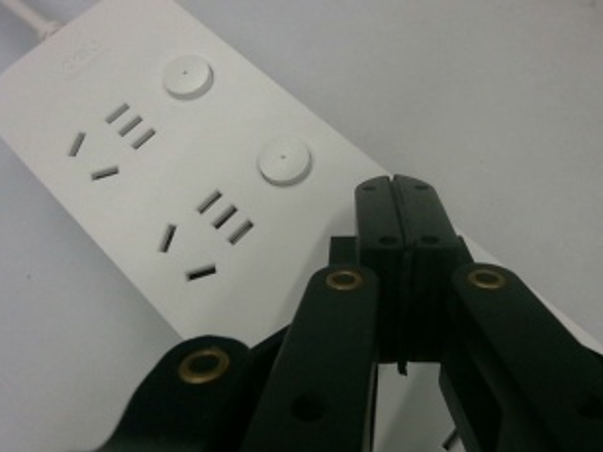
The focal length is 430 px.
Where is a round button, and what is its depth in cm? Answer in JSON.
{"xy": [186, 73], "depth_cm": 12.7}
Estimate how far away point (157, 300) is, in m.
0.108
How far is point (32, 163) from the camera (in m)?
0.121
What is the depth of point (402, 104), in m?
0.159
